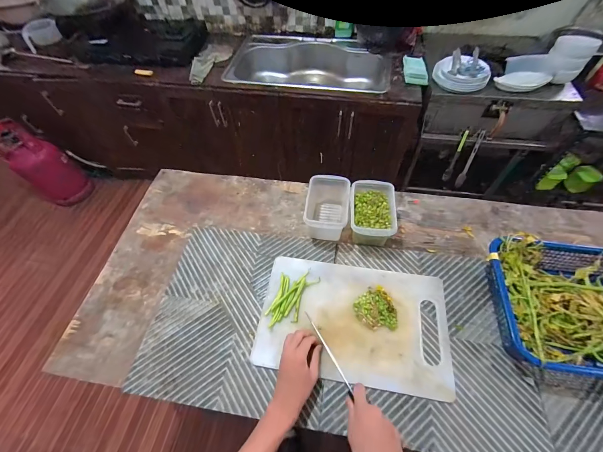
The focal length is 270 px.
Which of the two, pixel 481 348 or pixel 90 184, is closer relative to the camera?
pixel 481 348

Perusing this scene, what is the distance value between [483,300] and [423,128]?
3.129ft

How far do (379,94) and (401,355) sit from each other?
1.14m

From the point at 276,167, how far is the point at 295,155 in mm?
131

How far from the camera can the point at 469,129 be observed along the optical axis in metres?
1.22

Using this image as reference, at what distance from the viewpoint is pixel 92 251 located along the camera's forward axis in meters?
1.88

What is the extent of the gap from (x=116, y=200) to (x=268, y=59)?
5.085 ft

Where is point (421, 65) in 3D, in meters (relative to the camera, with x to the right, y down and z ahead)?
(0.568, -0.760, 1.283)

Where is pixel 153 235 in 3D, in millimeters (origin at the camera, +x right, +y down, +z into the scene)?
(-414, 27, 757)

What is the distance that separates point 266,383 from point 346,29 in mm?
1733

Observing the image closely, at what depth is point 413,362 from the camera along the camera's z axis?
1.772 feet

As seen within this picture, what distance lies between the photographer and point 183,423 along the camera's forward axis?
124.3 cm

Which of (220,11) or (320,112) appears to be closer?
(320,112)

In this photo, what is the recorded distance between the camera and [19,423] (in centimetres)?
127.8

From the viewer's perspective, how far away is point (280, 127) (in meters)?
1.45

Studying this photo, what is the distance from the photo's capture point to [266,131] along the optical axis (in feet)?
4.78

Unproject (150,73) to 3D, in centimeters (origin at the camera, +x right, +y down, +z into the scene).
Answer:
(-80.1, -80.6, 143.5)

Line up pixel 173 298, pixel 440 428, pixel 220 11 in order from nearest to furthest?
pixel 440 428, pixel 173 298, pixel 220 11

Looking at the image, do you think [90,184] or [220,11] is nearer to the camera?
[220,11]

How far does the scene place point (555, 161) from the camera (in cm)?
122.5

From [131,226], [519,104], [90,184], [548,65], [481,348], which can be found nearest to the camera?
[481,348]

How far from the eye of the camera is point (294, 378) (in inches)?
18.66

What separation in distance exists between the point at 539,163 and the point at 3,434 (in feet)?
9.13
